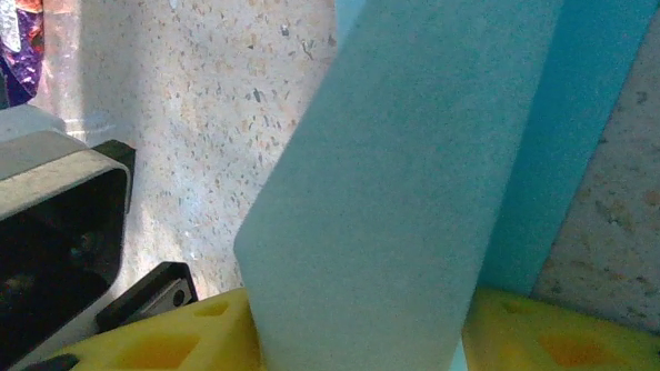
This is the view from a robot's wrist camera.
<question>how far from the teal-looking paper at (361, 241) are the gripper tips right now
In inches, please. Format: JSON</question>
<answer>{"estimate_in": 1.2}</answer>
